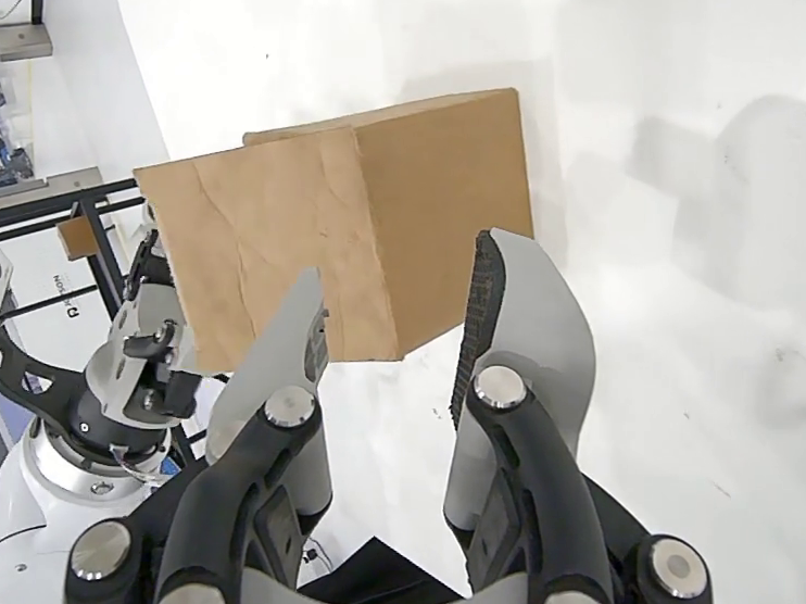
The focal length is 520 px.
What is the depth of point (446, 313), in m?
0.184
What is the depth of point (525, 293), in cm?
10.2
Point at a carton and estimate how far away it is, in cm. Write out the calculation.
Location: (350, 230)
Edge pixels: (324, 122), (370, 361)
Size in pixels = sqrt((370 - 324)^2 + (361 - 122)^2) = 243 px
Physical size ≈ 7.9 cm
Distance = focal length * physical size / size in pixels = 520 * 7.9 / 243 = 16.9 cm
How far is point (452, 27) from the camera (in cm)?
21.3
